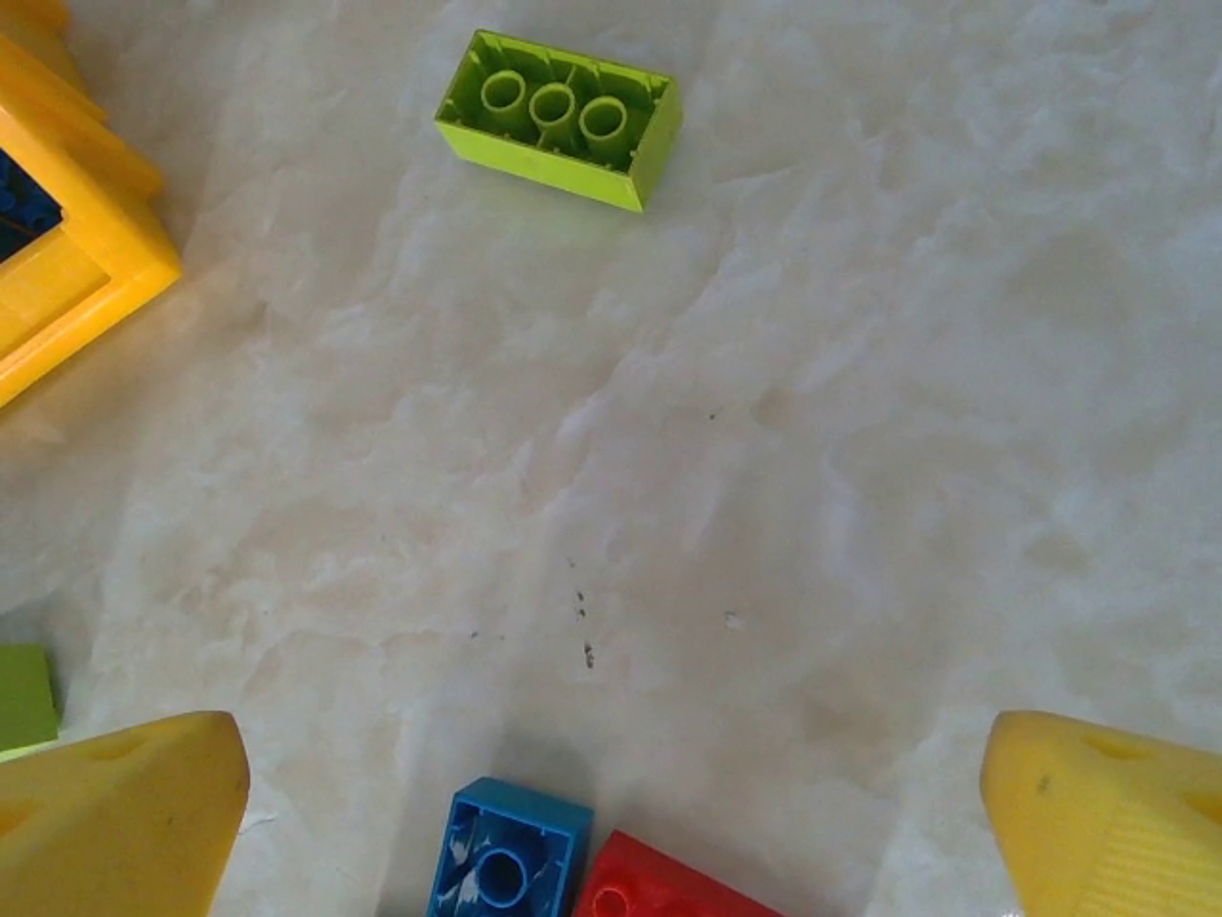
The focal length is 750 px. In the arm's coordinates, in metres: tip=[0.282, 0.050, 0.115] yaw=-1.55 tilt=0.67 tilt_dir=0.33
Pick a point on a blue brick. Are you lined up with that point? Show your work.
Blue brick: at (510, 860)
Where the gripper would land if it went straight down: (709, 675)
Error right in the picture ≈ -0.048 m
Error up in the picture ≈ -0.044 m
Picture right, in the arm's axes = (cos(yaw), sin(yaw)) = (cos(-1.55), sin(-1.55)) = (0.021, -1.000)
Picture up, in the arm's axes = (-sin(yaw), cos(yaw)) = (1.000, 0.021)
Move = error right × picture right + error up × picture up = -0.048 × (0.021, -1.000) + (-0.044) × (1.000, 0.021) = (-0.045, 0.047) m
Goal = tip + move = (0.282, 0.050) + (-0.045, 0.047) = (0.237, 0.097) m
Distance to move = √((-0.045)² + 0.047²) = 0.065 m
Lined up (within 0.02 m)? 0.065 ≥ 0.02, so no
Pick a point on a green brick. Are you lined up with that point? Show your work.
Green brick: at (583, 125)
Where the gripper would land if it went straight down: (709, 675)
Error right in the picture ≈ -0.027 m
Error up in the picture ≈ 0.148 m
Picture right, in the arm's axes = (cos(yaw), sin(yaw)) = (cos(-1.55), sin(-1.55)) = (0.021, -1.000)
Picture up, in the arm's axes = (-sin(yaw), cos(yaw)) = (1.000, 0.021)
Move = error right × picture right + error up × picture up = -0.027 × (0.021, -1.000) + 0.148 × (1.000, 0.021) = (0.147, 0.030) m
Goal = tip + move = (0.282, 0.050) + (0.147, 0.030) = (0.429, 0.080) m
Distance to move = √(0.147² + 0.030²) = 0.150 m
Lined up (within 0.02 m)? 0.150 ≥ 0.02, so no
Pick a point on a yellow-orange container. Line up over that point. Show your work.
Yellow-orange container: at (107, 258)
Where the gripper would land if it went straight down: (709, 675)
Error right in the picture ≈ -0.163 m
Error up in the picture ≈ 0.115 m
Picture right, in the arm's axes = (cos(yaw), sin(yaw)) = (cos(-1.55), sin(-1.55)) = (0.021, -1.000)
Picture up, in the arm's axes = (-sin(yaw), cos(yaw)) = (1.000, 0.021)
Move = error right × picture right + error up × picture up = -0.163 × (0.021, -1.000) + 0.115 × (1.000, 0.021) = (0.112, 0.165) m
Goal = tip + move = (0.282, 0.050) + (0.112, 0.165) = (0.394, 0.215) m
Distance to move = √(0.112² + 0.165²) = 0.199 m
Lined up to begin with (within 0.02 m)? 0.199 ≥ 0.02, so no
